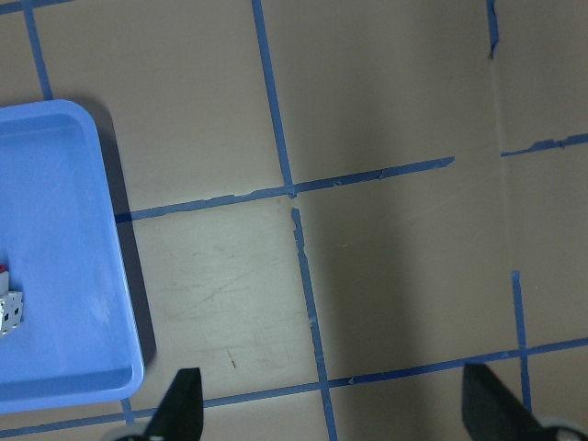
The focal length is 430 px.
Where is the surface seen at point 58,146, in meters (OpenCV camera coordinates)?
(-0.259, -0.082, 0.463)

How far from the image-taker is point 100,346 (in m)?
0.499

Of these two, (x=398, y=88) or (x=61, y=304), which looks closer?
(x=398, y=88)

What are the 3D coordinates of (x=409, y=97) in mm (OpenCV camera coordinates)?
(122, -135, 461)

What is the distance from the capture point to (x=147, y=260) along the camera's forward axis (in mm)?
487

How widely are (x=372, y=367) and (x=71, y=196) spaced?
0.398 meters

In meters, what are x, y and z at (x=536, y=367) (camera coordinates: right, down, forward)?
(0.288, 0.176, 0.512)

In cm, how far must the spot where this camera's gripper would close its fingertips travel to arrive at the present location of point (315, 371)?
37.0

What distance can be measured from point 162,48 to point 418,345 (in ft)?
1.449

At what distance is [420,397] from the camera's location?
1.694ft

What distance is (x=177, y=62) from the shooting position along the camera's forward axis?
0.453 m

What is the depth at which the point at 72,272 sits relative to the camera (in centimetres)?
48.6

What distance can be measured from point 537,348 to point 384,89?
0.355 meters

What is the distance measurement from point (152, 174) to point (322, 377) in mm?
309

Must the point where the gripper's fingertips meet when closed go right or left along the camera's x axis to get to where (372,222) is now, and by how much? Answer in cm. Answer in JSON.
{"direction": "right", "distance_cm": 7.3}

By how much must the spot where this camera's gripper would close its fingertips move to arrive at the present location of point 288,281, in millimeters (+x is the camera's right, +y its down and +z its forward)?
(-21, 11, 332)

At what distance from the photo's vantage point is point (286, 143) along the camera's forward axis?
0.468 meters

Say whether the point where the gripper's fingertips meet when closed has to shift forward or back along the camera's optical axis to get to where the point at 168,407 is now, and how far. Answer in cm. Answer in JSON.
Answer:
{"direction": "back", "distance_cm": 4.1}

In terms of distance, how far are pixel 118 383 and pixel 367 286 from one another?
0.999 ft

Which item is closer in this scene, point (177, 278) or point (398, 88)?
point (398, 88)

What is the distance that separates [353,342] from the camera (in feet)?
1.655

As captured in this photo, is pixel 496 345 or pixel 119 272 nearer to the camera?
pixel 119 272

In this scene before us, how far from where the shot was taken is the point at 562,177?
47.6cm

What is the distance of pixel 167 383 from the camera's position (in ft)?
1.675

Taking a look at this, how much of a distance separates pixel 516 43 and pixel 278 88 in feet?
0.847
